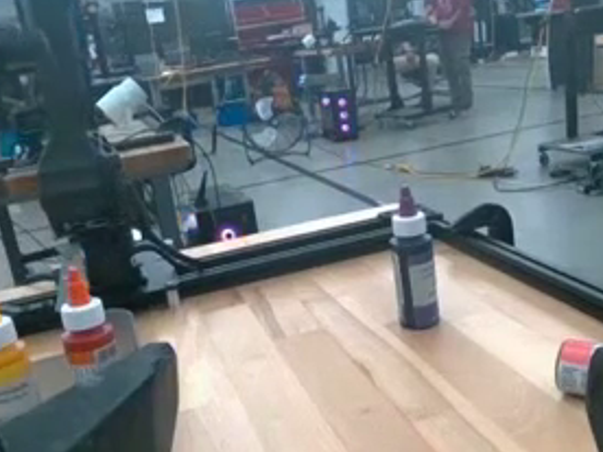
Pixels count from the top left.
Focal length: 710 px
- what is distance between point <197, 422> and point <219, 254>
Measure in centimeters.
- ~34.6 cm
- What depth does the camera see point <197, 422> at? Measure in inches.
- Roughly 19.6 in from the viewpoint.
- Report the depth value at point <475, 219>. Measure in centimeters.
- 77.4 cm from the camera.
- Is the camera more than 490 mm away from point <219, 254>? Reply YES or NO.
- YES
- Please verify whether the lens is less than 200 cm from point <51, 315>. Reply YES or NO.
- YES
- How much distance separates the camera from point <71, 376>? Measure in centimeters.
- Estimated at 49.6 cm.
